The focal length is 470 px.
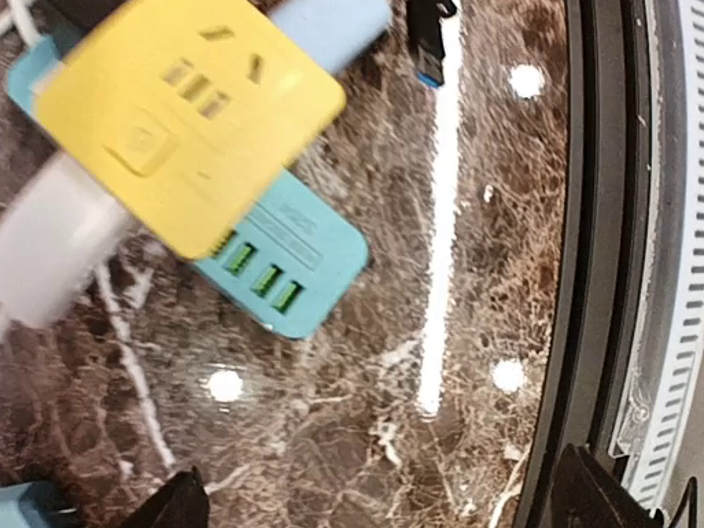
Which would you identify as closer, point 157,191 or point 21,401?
point 157,191

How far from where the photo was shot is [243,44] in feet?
0.345

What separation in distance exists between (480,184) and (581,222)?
61mm

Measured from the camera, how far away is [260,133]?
108 mm

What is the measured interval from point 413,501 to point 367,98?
20.7 cm

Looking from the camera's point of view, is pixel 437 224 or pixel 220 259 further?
pixel 437 224

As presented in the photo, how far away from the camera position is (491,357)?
0.741 ft

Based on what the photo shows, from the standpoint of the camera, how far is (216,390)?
0.688 feet

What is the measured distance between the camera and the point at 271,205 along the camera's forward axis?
0.167 meters

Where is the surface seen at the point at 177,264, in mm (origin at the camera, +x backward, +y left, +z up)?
(-199, 77, 0)

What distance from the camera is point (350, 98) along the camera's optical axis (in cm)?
19.8

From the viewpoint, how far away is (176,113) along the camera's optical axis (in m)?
0.102

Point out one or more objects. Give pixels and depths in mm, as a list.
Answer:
- yellow cube socket [187,100]: 102 mm
- pale power strip [332,18]: 127 mm
- teal USB strip [286,258]: 170 mm

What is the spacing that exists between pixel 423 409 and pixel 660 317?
0.153 m

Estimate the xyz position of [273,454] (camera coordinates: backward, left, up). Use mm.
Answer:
(-218, 38, -94)

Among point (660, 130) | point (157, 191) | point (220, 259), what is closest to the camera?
point (157, 191)

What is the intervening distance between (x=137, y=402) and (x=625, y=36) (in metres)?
0.321

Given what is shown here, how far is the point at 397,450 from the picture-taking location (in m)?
0.227
